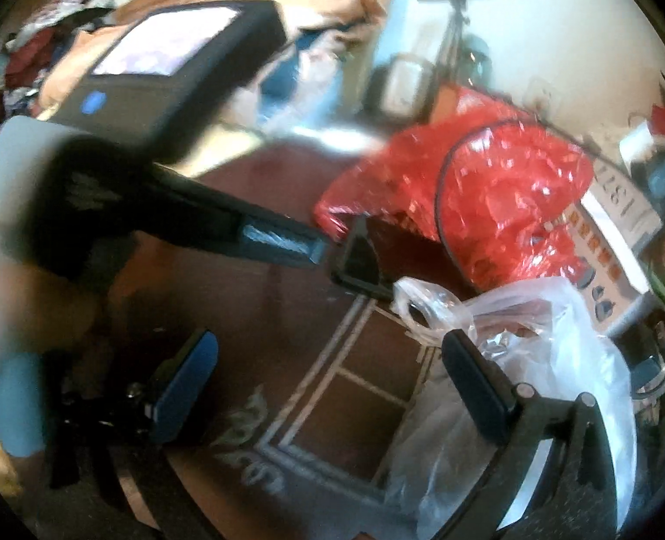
* **direct distance the patterned maroon rug at x=343, y=375–the red plastic bag at x=495, y=193 (meters):** 0.15
* **the red plastic bag at x=495, y=193 depth value (meters):** 0.15
* **the patterned maroon rug at x=343, y=375 observed depth (meters):** 0.14
* **nearer item, the point at x=193, y=218 vs the point at x=218, y=342:** point at x=193, y=218
* **the point at x=364, y=235 camera range (meters):** 0.22
* **range to the point at x=319, y=385 (meters):** 0.14
* **estimated 3D distance, the point at x=404, y=305 to the point at x=405, y=233 (meters):** 0.09
